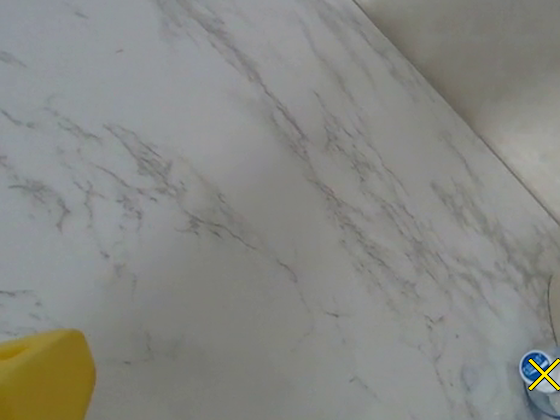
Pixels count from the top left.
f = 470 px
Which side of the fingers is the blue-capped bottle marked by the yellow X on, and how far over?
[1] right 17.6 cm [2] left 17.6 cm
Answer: 1
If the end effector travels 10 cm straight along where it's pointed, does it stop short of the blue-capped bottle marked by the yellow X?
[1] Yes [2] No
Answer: 1
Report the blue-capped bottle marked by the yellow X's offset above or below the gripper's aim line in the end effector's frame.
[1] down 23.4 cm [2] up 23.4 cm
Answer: 1
